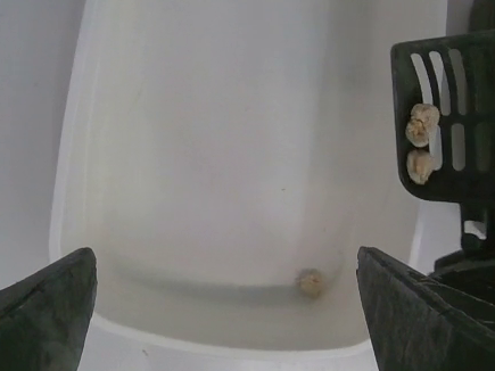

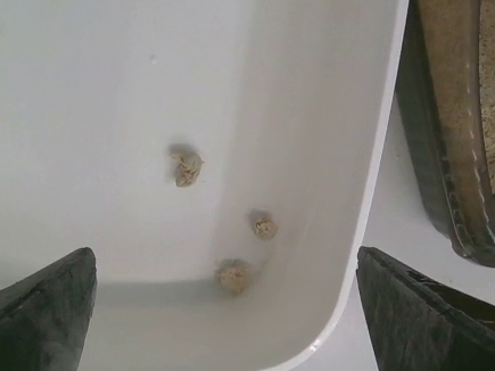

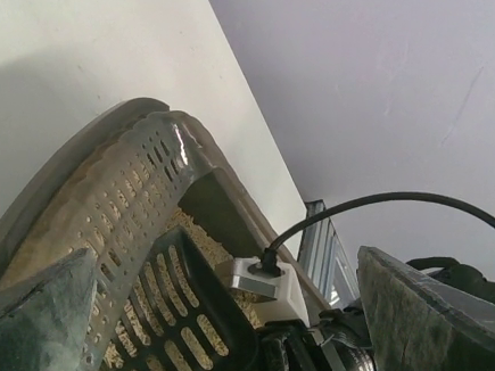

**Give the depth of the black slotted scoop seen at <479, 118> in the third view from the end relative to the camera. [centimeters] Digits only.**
29.0

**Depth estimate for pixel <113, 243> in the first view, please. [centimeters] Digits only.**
43.7

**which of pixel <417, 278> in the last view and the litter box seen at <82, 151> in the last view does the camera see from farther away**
litter box seen at <82, 151> in the last view

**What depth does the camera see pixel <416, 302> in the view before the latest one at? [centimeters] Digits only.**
10.1

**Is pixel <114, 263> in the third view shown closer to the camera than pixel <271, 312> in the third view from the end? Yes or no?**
Yes.

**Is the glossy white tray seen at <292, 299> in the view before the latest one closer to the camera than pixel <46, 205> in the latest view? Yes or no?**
No.

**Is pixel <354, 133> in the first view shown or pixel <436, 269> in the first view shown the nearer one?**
pixel <436, 269> in the first view shown

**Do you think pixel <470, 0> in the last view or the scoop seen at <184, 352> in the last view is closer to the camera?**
scoop seen at <184, 352> in the last view

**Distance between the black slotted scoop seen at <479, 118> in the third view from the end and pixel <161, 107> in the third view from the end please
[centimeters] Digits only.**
29.4

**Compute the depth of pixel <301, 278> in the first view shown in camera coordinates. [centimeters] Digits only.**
47.7

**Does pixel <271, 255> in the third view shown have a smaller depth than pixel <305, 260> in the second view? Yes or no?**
Yes.

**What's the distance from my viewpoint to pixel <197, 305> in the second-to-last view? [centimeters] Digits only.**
38.6

